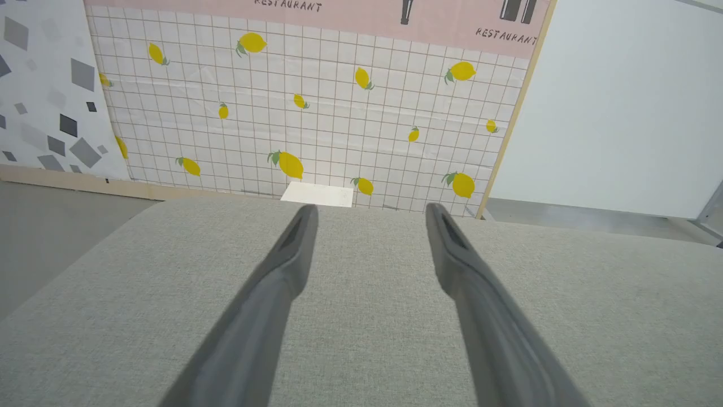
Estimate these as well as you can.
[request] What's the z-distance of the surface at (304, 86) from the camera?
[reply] ~31.3 inches.
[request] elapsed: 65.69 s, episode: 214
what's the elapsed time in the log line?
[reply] The elapsed time is 65.69 s.
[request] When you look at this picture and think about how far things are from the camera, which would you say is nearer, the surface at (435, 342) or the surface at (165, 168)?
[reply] The surface at (435, 342).
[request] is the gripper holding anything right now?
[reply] No, nothing held.
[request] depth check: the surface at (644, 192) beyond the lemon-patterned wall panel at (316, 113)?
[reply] Yes.
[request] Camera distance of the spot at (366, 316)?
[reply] ~10.1 inches.
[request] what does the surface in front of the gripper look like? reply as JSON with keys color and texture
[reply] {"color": "grey", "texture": "speckled"}
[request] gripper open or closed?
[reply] The gripper is open, with a clear gap between its two fingers.
